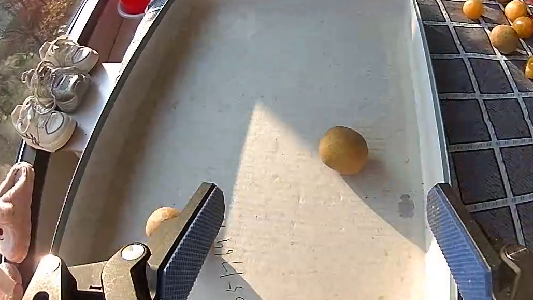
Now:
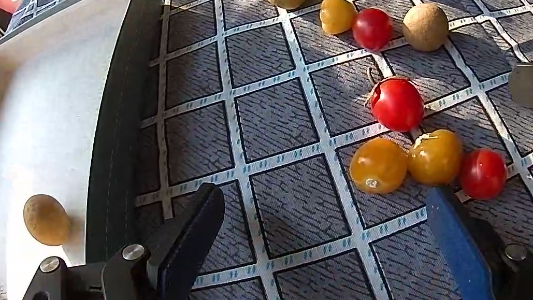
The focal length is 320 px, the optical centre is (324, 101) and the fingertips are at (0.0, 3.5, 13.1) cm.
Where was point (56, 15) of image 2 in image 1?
out of view
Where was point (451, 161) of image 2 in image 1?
out of view
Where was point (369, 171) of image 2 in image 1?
out of view
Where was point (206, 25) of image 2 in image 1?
[449, 43]
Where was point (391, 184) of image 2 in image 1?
out of view
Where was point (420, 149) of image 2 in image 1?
out of view
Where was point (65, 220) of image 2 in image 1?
[364, 156]
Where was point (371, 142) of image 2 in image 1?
out of view
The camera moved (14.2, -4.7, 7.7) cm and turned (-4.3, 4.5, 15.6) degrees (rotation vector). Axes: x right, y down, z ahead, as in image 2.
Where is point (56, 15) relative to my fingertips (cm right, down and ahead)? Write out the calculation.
In image 1: out of view, so can't triangulate
Estimated depth ≈ 18.2 cm
Right of the camera ≈ -21.5 cm
Down from the camera ≈ -6.9 cm
Offset = (right, down, depth) - fingertips = (-21.5, -6.9, 18.2) - (0.0, 3.5, 13.1) = (-21.5, -10.4, 5.1) cm
If I closed now, would that point be between the fingertips? no
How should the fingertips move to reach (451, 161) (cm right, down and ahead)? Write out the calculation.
In image 1: out of view, so can't triangulate
Estimated depth ≈ 11.2 cm
Right of the camera ≈ 4.8 cm
Down from the camera ≈ 2.3 cm
Offset = (right, down, depth) - fingertips = (4.8, 2.3, 11.2) - (0.0, 3.5, 13.1) = (4.8, -1.2, -1.9) cm
If I closed now, would that point be between the fingertips? maybe
